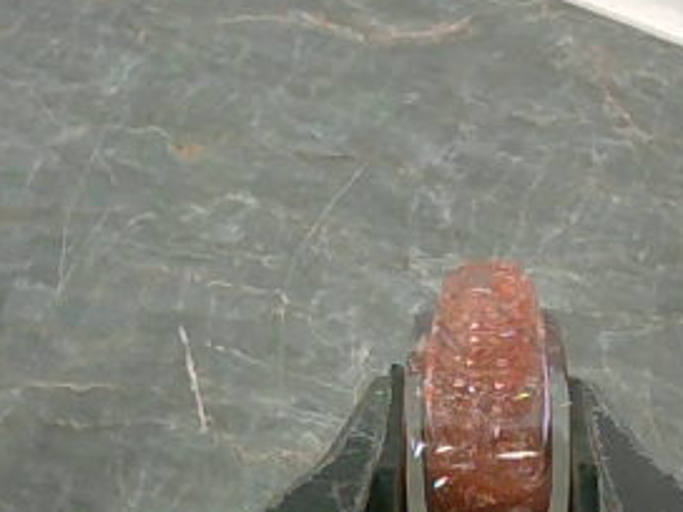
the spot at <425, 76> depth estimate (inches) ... 26
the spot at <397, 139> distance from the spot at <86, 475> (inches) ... 11
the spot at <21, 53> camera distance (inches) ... 28
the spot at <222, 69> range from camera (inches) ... 27
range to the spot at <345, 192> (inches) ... 24
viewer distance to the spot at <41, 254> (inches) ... 24
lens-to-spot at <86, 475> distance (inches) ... 20
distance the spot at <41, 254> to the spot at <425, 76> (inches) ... 11
